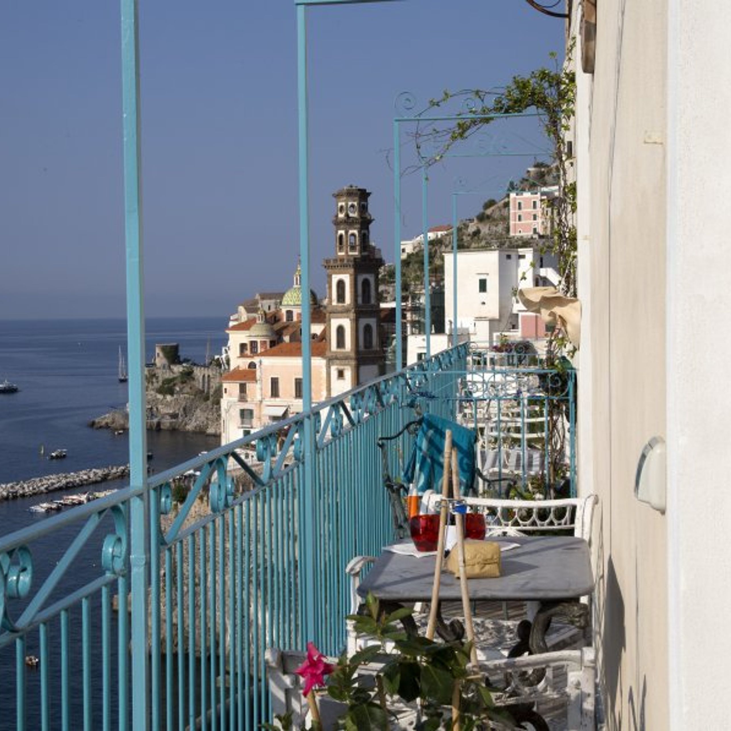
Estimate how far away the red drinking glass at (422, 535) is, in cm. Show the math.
Endpoints: (424, 514), (424, 552)
Physical size: about 13.7 cm
Size in the image = 552 - 514 = 38 px
Focal length: about 1130 px
Distance = focal length * physical size / size in the image = 1130 * 13.7 / 38 = 407.4 cm
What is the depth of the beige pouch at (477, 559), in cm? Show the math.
Endpoints: (447, 559), (501, 559)
Physical size: about 17.3 cm
Size in the image = 501 - 447 = 54 px
Distance = focal length * physical size / size in the image = 1130 * 17.3 / 54 = 362.0 cm
